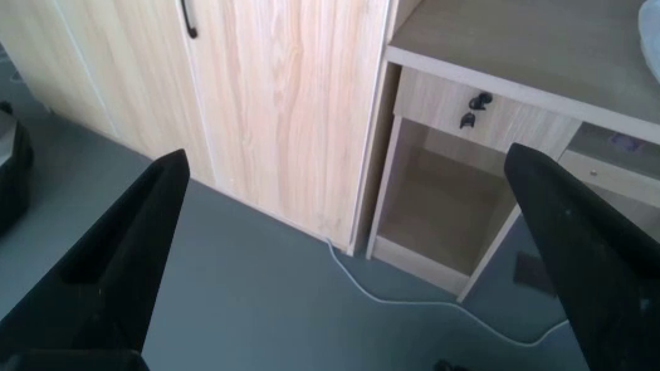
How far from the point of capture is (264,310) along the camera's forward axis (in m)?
1.042

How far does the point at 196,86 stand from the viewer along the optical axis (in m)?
0.909

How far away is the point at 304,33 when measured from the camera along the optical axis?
69.5 cm

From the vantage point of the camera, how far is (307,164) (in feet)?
3.036

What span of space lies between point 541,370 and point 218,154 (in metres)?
0.933

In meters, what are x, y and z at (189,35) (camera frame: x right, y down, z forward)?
(-0.280, -0.296, 0.794)

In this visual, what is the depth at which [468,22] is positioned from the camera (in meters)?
0.710

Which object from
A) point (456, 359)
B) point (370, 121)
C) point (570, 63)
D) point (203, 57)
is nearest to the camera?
point (570, 63)

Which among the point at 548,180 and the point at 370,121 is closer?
the point at 548,180

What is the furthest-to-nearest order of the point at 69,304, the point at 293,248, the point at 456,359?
the point at 293,248 → the point at 456,359 → the point at 69,304

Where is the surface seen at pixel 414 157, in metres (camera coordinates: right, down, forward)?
(0.231, -0.076, 1.158)

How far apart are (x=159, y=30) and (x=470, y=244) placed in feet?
2.903

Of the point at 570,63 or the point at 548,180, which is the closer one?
the point at 548,180

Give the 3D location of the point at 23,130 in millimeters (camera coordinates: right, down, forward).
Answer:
(-896, -161, 1138)

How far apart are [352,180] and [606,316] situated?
2.652ft

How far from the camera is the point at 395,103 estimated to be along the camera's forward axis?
2.420 feet

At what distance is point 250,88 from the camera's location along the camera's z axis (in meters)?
0.839

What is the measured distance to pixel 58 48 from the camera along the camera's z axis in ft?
3.472

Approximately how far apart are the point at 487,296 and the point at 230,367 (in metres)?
0.666

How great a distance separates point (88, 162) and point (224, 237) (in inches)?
21.77

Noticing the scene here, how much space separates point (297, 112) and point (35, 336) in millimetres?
778

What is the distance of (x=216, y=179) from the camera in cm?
113.9

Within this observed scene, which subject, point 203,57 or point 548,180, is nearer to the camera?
point 548,180
